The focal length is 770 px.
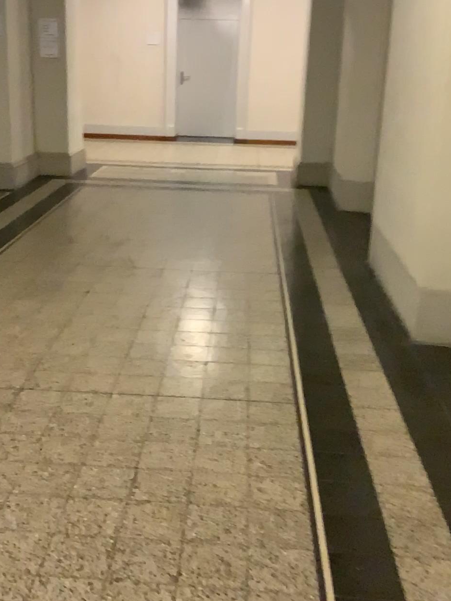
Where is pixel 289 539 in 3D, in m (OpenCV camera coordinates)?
(0.19, 0.73, 2.44)

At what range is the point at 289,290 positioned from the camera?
15.9 feet

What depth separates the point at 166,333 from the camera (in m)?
4.07

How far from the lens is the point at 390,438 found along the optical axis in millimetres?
3091

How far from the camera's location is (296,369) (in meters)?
3.70

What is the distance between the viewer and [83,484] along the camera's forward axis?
2.68m

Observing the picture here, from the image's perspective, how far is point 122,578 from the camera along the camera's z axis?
2.23 m

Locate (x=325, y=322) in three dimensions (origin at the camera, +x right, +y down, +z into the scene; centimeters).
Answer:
(55, 12, 432)

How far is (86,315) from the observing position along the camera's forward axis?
14.0 ft

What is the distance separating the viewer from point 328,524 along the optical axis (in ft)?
8.31

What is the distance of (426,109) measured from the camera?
3905 millimetres

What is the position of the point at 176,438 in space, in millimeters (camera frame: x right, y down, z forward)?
(-188, 531, 3019)
